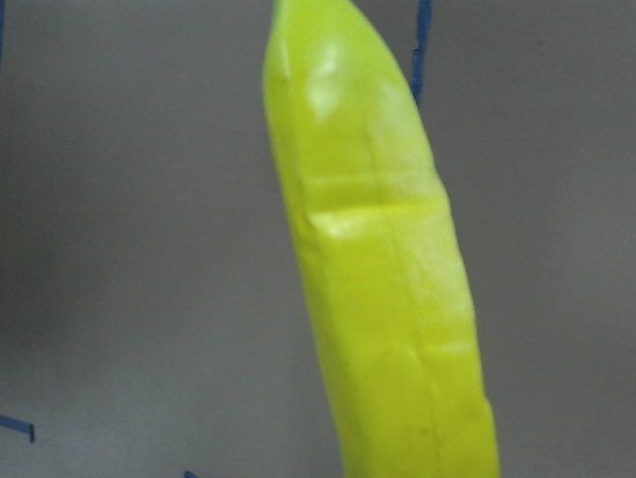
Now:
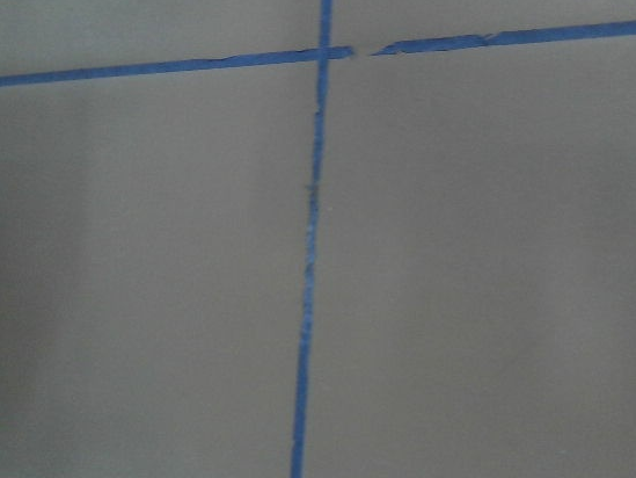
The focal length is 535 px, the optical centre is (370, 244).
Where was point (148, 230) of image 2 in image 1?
[212, 172]
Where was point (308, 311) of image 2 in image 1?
hidden
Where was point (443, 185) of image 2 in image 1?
[562, 145]
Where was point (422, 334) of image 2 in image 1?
[522, 312]
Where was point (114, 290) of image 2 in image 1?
[172, 235]
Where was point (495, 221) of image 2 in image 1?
[621, 191]
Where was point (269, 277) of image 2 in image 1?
hidden
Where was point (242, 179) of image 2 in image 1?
hidden
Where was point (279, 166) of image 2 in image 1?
hidden
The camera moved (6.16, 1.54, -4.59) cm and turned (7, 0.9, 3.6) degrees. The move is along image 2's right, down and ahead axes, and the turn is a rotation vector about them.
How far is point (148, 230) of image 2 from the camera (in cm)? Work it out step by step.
Match in image 1: (212, 172)
Lens distortion: small
Corrected for the turn = (212, 172) rotated by (-7, -0.9, -3.6) degrees = (202, 248)
Disparity in x = 202 - 148 = 54 px
Pixels from centre = 202 - 370 = -168 px
Depth = (focal length * move right - pixels from centre * move ahead) / disparity = (535 * 6.16 - (-168) * (-4.59)) / 54 = (3295.6 - 771.12) / 54 = 2524.48 / 54 = 46.7 cm
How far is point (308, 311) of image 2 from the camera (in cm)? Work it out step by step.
Match in image 1: hidden, so can't triangulate
Depth ~ 42.5 cm
